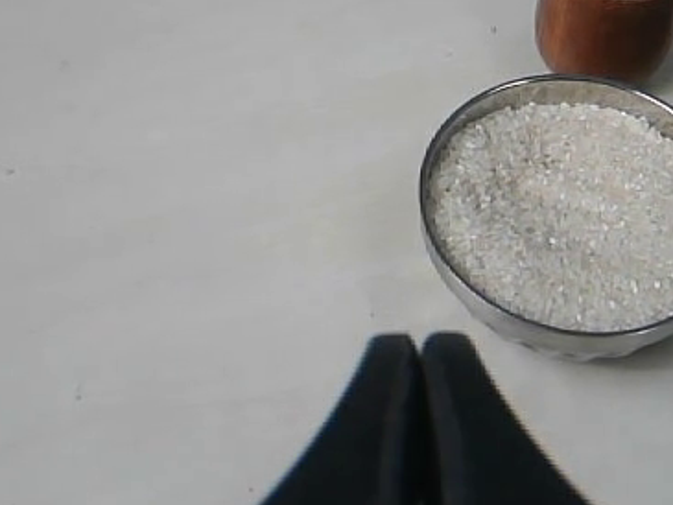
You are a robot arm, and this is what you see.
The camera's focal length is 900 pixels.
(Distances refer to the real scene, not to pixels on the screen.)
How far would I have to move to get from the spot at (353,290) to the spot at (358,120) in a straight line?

Close to 107 millimetres.

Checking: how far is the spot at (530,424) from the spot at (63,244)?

~245 millimetres

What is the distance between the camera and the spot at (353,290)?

It's about 446 millimetres away.

